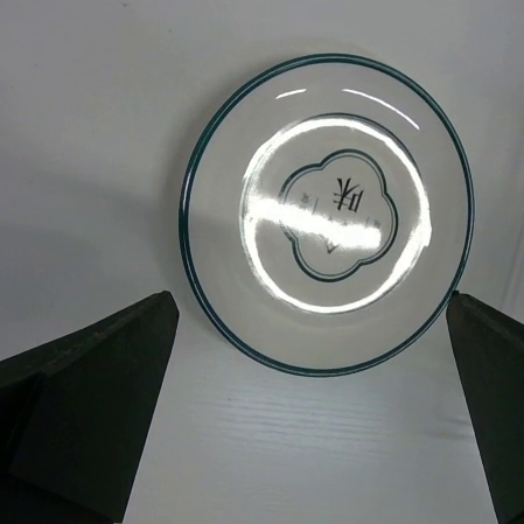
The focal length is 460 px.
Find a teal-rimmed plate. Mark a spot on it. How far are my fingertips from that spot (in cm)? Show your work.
Where the fingertips would meet: pixel (309, 302), depth ≈ 14.9 cm
Teal-rimmed plate: pixel (327, 198), depth ≈ 26.5 cm
Ahead = object depth - fingertip depth = 26.5 - 14.9 = 11.6 cm
Right of the fingertips ≈ 0.5 cm
Down from the fingertips ≈ -4.5 cm
Distance = sqrt(ahead^2 + right^2 + down^2) = sqrt(11.6^2 + 0.5^2 + (-4.5)^2) = 12.5 cm
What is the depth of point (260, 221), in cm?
25.2
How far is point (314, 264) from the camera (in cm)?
26.7
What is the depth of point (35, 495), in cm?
7.8
